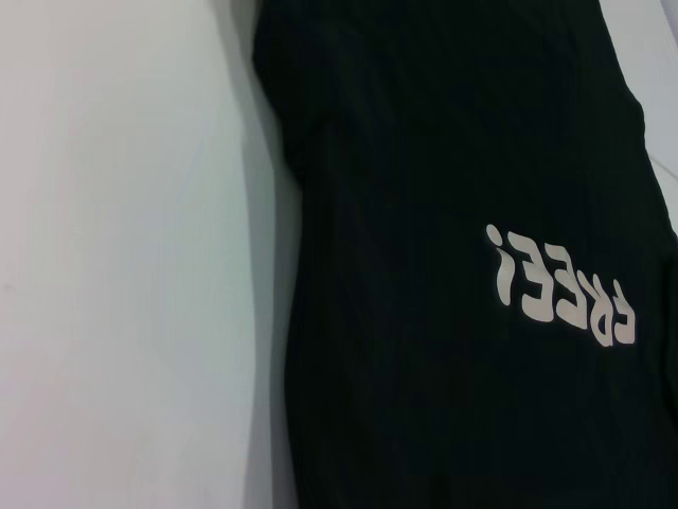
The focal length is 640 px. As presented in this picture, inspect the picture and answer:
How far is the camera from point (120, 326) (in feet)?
0.595

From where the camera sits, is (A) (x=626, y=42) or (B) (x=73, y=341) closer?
(B) (x=73, y=341)

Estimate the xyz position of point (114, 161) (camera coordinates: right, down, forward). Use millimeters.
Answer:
(-67, -30, 200)

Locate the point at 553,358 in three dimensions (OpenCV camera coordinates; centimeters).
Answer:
(12.1, 5.5, 35.4)

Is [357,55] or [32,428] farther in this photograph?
[357,55]

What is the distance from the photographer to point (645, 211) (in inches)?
22.48

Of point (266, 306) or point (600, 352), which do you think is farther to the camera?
point (600, 352)

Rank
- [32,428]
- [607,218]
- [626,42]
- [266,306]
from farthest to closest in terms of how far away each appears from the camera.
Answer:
[626,42] → [607,218] → [266,306] → [32,428]

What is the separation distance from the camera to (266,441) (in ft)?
0.665

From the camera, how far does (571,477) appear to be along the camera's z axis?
32.2 cm

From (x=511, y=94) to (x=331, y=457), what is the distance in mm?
322

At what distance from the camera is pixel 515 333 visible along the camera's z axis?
33.4 cm

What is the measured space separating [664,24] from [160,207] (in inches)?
40.30

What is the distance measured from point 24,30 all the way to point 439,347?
19.3 cm

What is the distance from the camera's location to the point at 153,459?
17.4cm

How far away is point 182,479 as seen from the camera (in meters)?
0.179

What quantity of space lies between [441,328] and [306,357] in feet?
0.292

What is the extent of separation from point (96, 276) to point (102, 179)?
0.031 metres

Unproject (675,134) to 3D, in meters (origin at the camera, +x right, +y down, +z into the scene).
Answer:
(0.412, -0.150, 0.782)

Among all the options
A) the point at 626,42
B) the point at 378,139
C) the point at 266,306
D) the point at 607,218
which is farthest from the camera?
the point at 626,42

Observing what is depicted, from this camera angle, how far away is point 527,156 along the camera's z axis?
16.93 inches

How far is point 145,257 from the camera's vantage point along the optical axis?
19.5 centimetres

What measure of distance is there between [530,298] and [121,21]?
9.81 inches
